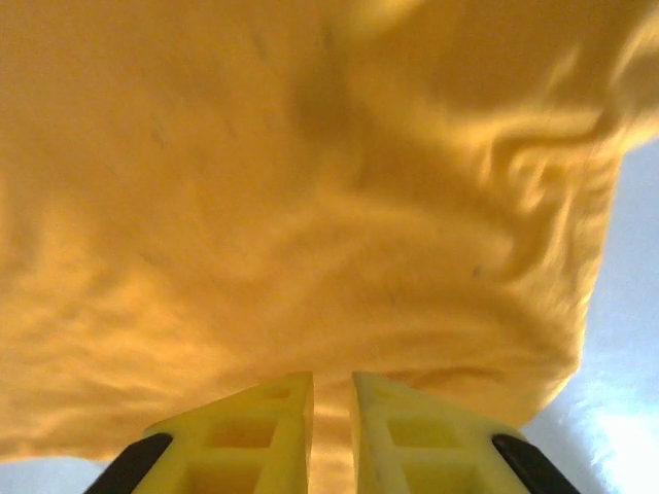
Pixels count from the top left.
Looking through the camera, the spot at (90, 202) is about 6 inches away.
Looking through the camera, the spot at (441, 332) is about 6 inches away.
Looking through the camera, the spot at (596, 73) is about 4 inches away.
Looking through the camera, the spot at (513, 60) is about 4 inches away.
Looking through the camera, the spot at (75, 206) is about 6 inches away.
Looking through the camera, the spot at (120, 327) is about 7 inches away.
